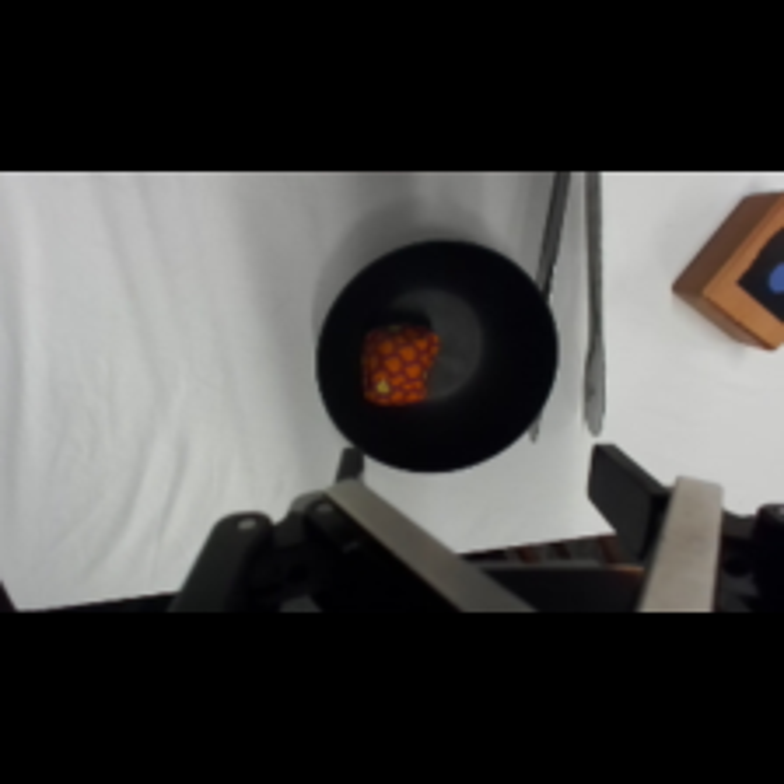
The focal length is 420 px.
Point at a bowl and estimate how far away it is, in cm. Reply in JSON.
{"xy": [498, 358], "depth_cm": 35.3}
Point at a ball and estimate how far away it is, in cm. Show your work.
Pixel: (400, 365)
Opposite edges: (400, 327), (400, 404)
Span in pixels = 404 - 327 = 77 px
Actual span: about 6.2 cm
Depth = focal length * actual span / span in pixels = 420 * 6.2 / 77 = 33.8 cm
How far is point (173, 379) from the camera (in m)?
0.356
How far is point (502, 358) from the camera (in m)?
0.351
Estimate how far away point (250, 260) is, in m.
0.328
